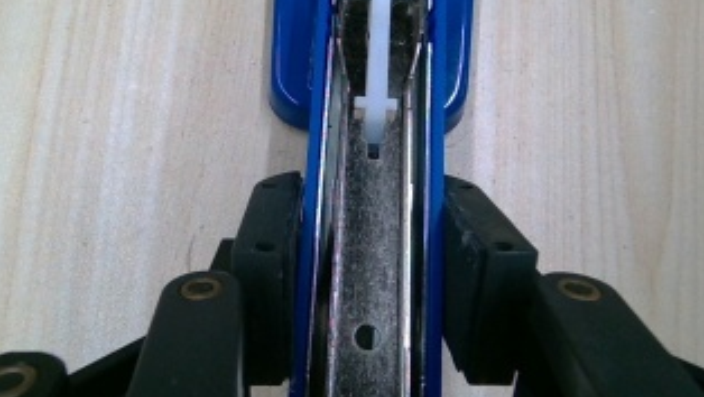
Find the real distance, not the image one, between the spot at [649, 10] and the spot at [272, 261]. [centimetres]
About 13.2cm

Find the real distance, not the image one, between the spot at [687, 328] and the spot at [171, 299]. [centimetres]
About 11.9cm

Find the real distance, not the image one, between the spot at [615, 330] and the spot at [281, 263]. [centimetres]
About 4.5cm

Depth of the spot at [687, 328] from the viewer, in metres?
About 0.118m

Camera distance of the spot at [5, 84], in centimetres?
About 12.5cm

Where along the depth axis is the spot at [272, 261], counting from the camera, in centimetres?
About 7.0cm

